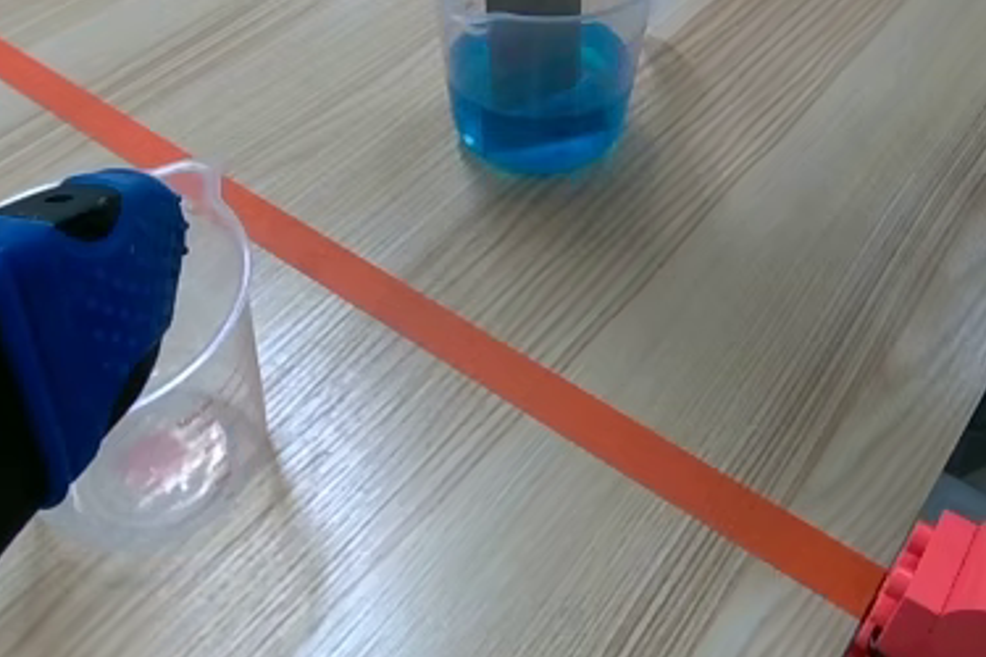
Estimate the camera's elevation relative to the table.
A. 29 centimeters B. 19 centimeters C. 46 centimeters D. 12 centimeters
A

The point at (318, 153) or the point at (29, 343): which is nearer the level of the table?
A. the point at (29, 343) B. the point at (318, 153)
B

